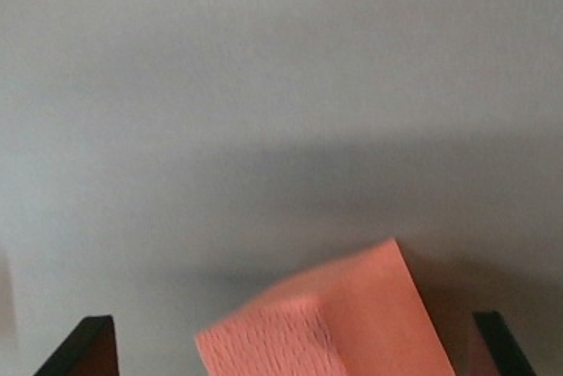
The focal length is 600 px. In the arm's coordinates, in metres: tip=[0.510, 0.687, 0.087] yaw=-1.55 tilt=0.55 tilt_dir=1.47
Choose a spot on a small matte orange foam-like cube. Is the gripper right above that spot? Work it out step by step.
Small matte orange foam-like cube: pixel (332, 372)
Spot straight below the gripper: (421, 245)
Gap right in the picture ~ -0.003 m
Gap up in the picture ~ -0.024 m
Picture right, in the arm's axes = (cos(yaw), sin(yaw)) = (cos(-1.55), sin(-1.55)) = (0.021, -1.000)
Picture up, in the arm's axes = (-sin(yaw), cos(yaw)) = (1.000, 0.021)
Move = gap right * picture right + gap up * picture up = -0.003 * (0.021, -1.000) + (-0.024) * (1.000, 0.021) = (-0.024, 0.002) m
Target = tip + move = (0.510, 0.687) + (-0.024, 0.002) = (0.486, 0.689) m
Distance to move = sqrt((-0.024)**2 + 0.002**2) = 0.024 m
Lined up (within 0.02 m)? 0.024 >= 0.02, so no
